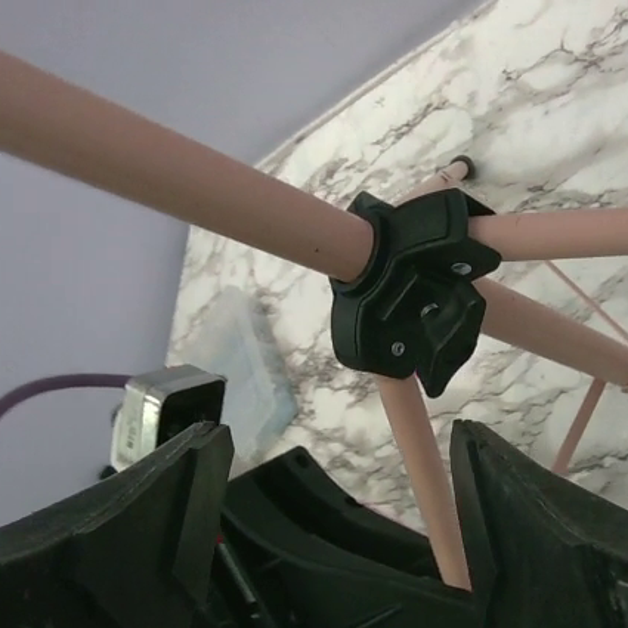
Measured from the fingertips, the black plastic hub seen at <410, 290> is 4.4 centimetres away.
